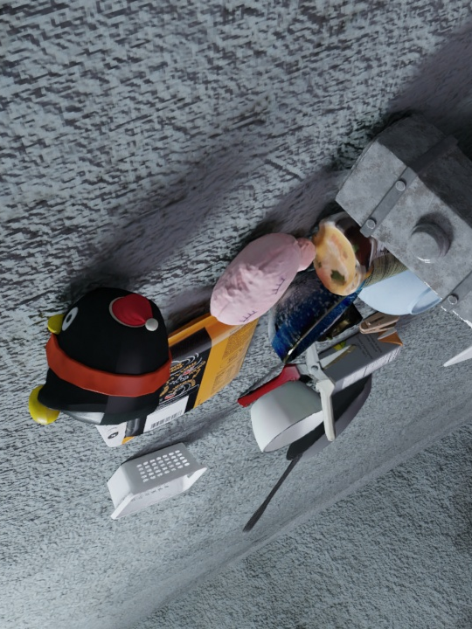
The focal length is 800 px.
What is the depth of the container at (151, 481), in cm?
109.7
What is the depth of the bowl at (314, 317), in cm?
81.7
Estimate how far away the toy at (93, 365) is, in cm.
62.6
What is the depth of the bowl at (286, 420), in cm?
117.2
